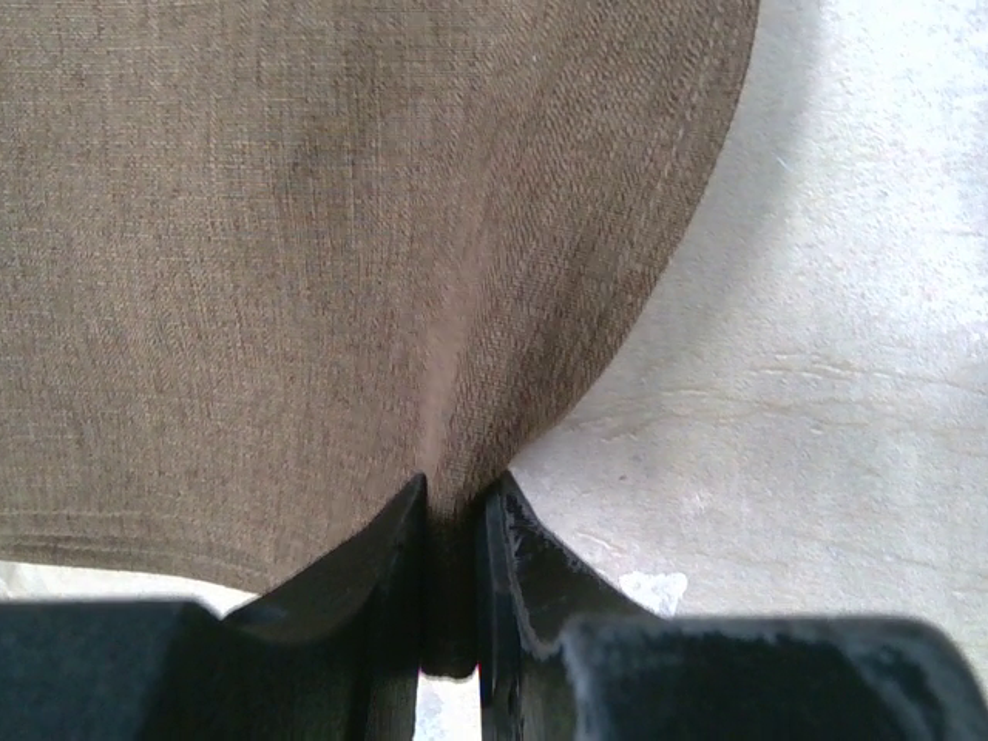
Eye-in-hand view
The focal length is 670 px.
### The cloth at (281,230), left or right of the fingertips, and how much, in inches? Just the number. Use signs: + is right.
-1.9

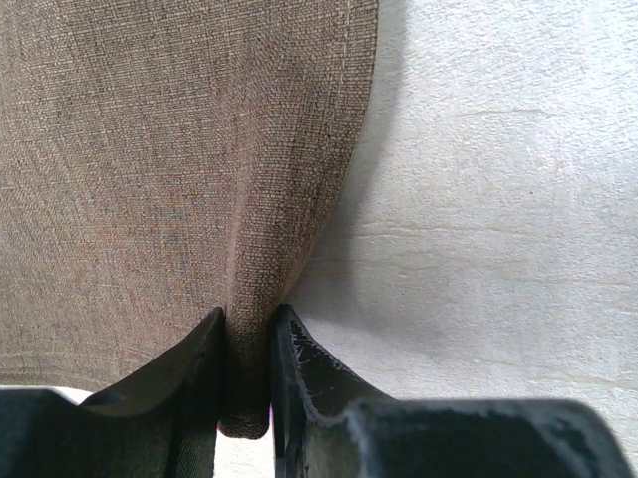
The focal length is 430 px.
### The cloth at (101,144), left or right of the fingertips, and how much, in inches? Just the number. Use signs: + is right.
-2.1

